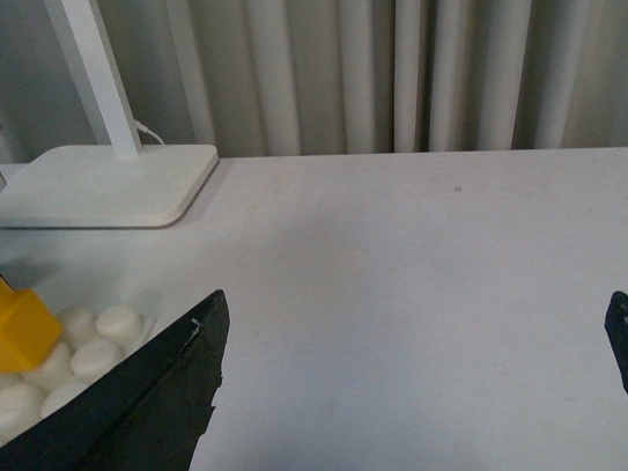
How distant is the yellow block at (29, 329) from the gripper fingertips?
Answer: 25.8 cm
